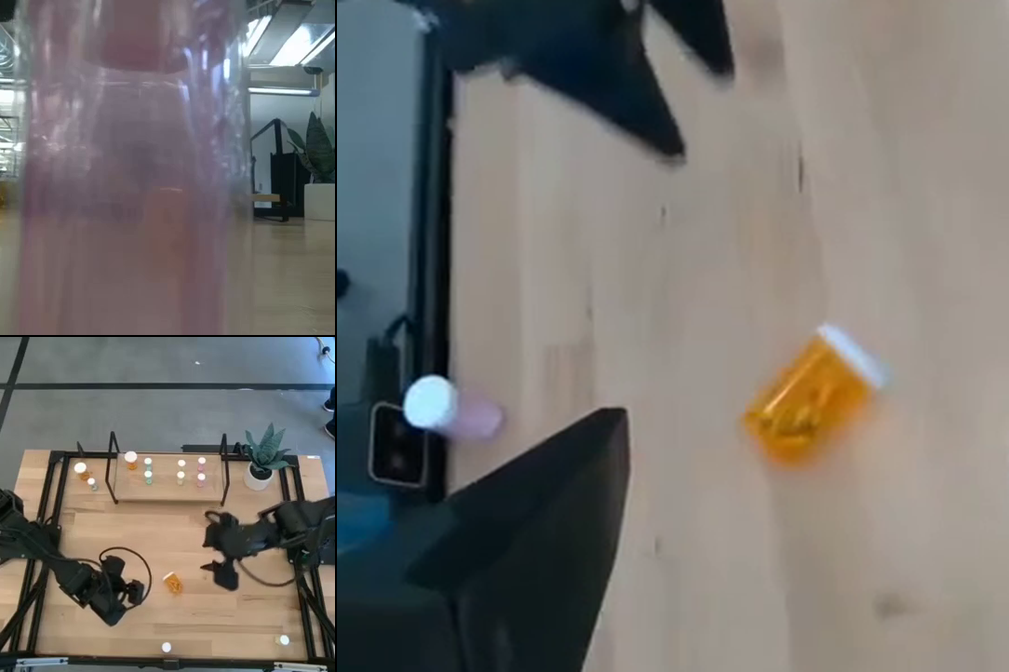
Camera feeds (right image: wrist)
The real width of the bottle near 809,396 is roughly forty-six millimetres.
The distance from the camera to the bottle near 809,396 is three hundred eighty-five millimetres.
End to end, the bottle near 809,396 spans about seventy-eight millimetres.
